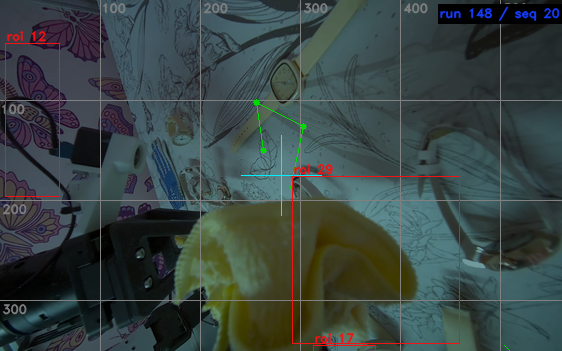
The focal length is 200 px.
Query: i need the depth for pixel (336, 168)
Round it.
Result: ~18 centimeters
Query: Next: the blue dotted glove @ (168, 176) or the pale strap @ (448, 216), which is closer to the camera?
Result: The pale strap
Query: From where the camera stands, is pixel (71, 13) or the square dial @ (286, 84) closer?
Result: The square dial @ (286, 84)
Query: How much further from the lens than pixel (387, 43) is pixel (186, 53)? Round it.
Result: ~17 centimeters
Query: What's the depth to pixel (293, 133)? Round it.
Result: ~20 centimeters
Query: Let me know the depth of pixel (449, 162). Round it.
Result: ~12 centimeters
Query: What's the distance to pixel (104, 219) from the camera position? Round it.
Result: ~17 centimeters
